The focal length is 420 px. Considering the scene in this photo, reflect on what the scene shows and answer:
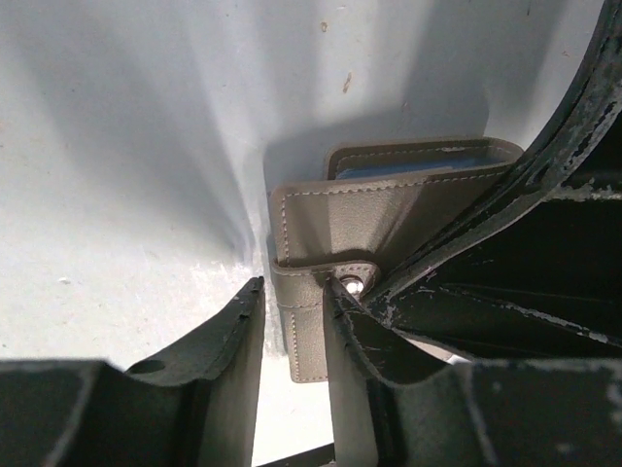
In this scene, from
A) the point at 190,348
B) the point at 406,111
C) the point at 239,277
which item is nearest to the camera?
the point at 190,348

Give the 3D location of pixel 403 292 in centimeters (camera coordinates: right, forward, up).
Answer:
(3.1, 14.1, -2.0)

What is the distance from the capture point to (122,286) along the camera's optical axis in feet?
0.47

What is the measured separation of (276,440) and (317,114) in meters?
0.19

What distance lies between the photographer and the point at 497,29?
0.13m

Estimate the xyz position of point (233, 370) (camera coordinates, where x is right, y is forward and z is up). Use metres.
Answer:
(-0.015, 0.078, -0.026)

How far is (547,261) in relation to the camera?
0.359 feet

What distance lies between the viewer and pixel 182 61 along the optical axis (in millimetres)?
107

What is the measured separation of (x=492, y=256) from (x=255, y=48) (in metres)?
0.09

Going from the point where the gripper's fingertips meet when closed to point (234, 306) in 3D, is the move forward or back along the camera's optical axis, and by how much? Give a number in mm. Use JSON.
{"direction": "back", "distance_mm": 36}

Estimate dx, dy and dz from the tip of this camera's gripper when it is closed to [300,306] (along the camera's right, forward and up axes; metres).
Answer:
(0.002, 0.013, -0.009)

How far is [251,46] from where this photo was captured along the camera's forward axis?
110 millimetres

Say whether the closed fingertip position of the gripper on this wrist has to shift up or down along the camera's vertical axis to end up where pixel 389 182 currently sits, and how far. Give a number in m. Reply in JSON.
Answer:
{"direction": "up", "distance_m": 0.036}

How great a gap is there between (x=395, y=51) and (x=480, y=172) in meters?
0.05

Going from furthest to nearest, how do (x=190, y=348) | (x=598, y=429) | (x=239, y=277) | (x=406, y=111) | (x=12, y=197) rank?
(x=239, y=277), (x=406, y=111), (x=12, y=197), (x=190, y=348), (x=598, y=429)

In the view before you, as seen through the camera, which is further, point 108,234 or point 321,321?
point 321,321

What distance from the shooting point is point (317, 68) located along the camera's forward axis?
0.12 m

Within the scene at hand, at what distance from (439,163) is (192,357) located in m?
0.11

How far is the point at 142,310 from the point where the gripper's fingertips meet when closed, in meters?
0.06

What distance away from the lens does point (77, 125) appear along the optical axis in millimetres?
108

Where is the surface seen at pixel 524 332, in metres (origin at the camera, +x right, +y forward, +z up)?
(0.061, 0.122, -0.028)

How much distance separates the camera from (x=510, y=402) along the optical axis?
0.03 metres

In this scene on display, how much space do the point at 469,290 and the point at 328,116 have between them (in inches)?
2.68

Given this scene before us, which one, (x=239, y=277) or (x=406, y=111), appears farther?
(x=239, y=277)

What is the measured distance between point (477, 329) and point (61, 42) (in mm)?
138

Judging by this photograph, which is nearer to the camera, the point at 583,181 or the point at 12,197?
the point at 583,181

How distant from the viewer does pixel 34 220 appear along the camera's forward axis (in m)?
0.12
